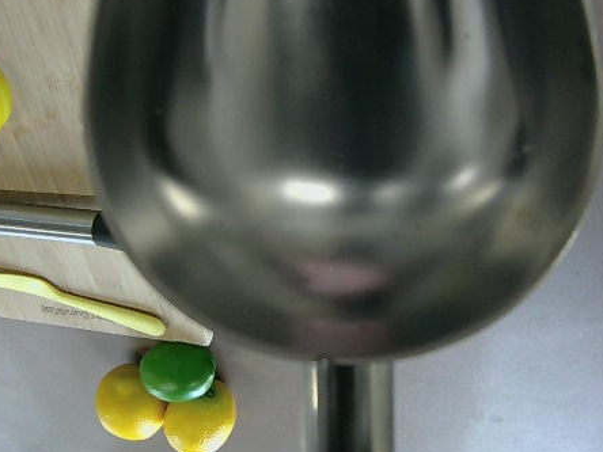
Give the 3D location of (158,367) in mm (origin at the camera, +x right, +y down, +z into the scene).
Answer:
(-121, 119, 534)

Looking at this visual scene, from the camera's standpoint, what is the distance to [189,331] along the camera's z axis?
52.8 cm

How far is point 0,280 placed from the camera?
518 mm

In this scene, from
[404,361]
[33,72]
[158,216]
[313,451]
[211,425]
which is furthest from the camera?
[211,425]

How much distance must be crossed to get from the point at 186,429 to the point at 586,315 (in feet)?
1.128

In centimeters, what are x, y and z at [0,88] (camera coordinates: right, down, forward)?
(-18.3, -8.3, 37.5)

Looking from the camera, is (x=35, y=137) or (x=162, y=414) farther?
(x=162, y=414)

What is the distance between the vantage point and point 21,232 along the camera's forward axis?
440mm

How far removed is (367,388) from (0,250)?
1.363 feet

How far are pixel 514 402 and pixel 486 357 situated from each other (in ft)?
0.208

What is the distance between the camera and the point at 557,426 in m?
0.541

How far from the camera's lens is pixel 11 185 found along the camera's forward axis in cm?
44.5

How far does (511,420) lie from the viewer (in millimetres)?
548

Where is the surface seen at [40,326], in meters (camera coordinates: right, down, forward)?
(-0.250, 0.096, 0.600)

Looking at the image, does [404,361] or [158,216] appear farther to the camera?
[404,361]

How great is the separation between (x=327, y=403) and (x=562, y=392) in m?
0.398

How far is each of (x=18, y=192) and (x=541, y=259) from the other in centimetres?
36.8

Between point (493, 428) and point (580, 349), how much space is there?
0.132m

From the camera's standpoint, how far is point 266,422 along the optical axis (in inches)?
25.06

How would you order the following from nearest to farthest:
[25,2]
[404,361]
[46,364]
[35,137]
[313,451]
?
1. [313,451]
2. [25,2]
3. [35,137]
4. [404,361]
5. [46,364]

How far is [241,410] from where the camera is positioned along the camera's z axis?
631mm

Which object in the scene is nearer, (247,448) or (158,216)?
(158,216)

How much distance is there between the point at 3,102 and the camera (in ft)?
1.244
